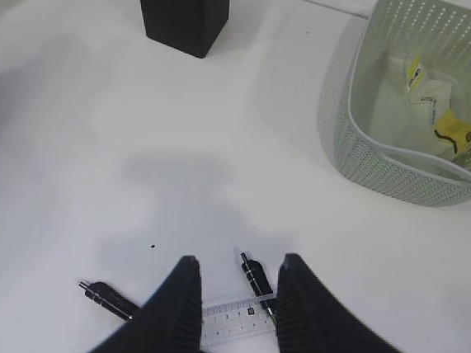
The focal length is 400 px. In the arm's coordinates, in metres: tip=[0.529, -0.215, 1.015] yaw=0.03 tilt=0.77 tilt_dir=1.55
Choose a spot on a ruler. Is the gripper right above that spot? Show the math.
Ruler: pixel (235, 321)
Where the gripper would land: (220, 306)
Gap right in the picture ≈ 0.013 m
Gap up in the picture ≈ -0.011 m
Picture right, in the arm's axes = (cos(yaw), sin(yaw)) = (cos(0.03), sin(0.03)) = (1.000, 0.030)
Picture up, in the arm's axes = (-sin(yaw), cos(yaw)) = (-0.030, 1.000)
Move = gap right * picture right + gap up * picture up = 0.013 * (1.000, 0.030) + (-0.011) * (-0.030, 1.000) = (0.013, -0.011) m
Target = tip + move = (0.529, -0.215) + (0.013, -0.011) = (0.542, -0.226) m
Distance to move = sqrt(0.013^2 + (-0.011)^2) = 0.017 m
Lined up (within 0.02 m)? 0.017 < 0.02, so yes
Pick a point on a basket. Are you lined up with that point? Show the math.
Basket: pixel (459, 41)
Where the gripper would land: (220, 306)
Gap right in the picture ≈ 0.259 m
Gap up in the picture ≈ 0.272 m
Picture right, in the arm's axes = (cos(yaw), sin(yaw)) = (cos(0.03), sin(0.03)) = (1.000, 0.030)
Picture up, in the arm's axes = (-sin(yaw), cos(yaw)) = (-0.030, 1.000)
Move = gap right * picture right + gap up * picture up = 0.259 * (1.000, 0.030) + 0.272 * (-0.030, 1.000) = (0.251, 0.280) m
Target = tip + move = (0.529, -0.215) + (0.251, 0.280) = (0.780, 0.065) m
Distance to move = sqrt(0.251^2 + 0.280^2) = 0.376 m
Lined up (within 0.02 m)? 0.376 >= 0.02, so no
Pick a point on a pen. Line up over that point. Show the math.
Pen: pixel (101, 293)
Where the gripper would land: (220, 306)
Gap right in the picture ≈ -0.096 m
Gap up in the picture ≈ 0.013 m
Picture right, in the arm's axes = (cos(yaw), sin(yaw)) = (cos(0.03), sin(0.03)) = (1.000, 0.030)
Picture up, in the arm's axes = (-sin(yaw), cos(yaw)) = (-0.030, 1.000)
Move = gap right * picture right + gap up * picture up = -0.096 * (1.000, 0.030) + 0.013 * (-0.030, 1.000) = (-0.096, 0.010) m
Target = tip + move = (0.529, -0.215) + (-0.096, 0.010) = (0.433, -0.205) m
Distance to move = sqrt((-0.096)^2 + 0.010^2) = 0.097 m
Lined up before the move (within 0.02 m)? 0.097 >= 0.02, so no
